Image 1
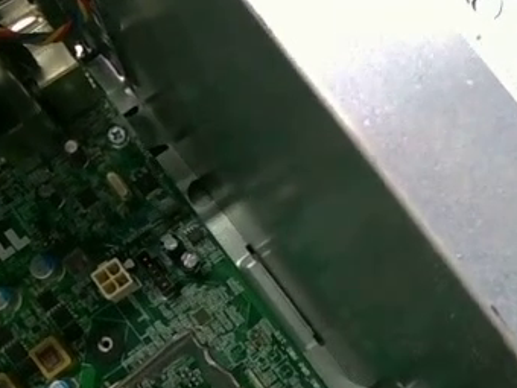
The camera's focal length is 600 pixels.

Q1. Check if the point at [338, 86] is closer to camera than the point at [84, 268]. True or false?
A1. True

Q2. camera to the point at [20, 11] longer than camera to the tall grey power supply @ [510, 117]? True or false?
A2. True

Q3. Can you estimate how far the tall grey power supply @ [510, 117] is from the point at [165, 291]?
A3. 146 mm

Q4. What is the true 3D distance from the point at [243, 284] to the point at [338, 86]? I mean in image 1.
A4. 143 mm

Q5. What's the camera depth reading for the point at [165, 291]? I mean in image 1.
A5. 196 mm

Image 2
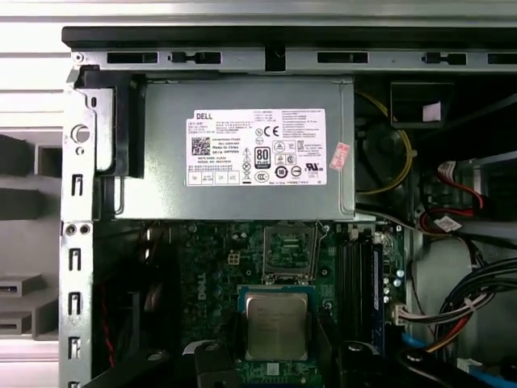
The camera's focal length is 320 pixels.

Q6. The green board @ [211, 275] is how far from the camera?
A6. 317 mm

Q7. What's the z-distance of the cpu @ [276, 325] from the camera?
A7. 152 mm

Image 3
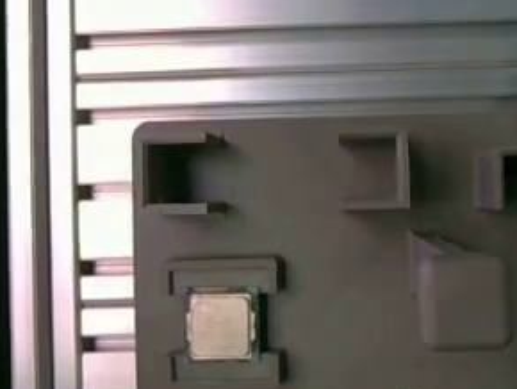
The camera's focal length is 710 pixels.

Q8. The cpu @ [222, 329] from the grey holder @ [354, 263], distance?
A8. 74 mm

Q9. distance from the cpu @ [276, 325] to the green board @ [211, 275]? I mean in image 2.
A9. 175 mm

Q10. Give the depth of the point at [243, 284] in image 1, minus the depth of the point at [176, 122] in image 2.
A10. 28 mm

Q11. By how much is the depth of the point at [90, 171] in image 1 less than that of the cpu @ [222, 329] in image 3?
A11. 144 mm

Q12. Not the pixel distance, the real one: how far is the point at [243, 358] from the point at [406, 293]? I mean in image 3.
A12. 88 mm

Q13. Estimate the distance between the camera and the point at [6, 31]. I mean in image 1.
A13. 173 mm

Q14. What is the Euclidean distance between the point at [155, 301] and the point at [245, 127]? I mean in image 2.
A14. 149 mm

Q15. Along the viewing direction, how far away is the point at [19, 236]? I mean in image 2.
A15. 325 mm

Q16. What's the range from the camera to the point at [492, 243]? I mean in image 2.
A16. 249 mm

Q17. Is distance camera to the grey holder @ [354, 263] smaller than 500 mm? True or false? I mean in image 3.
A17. True

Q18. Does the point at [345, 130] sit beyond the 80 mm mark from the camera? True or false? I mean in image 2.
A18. True

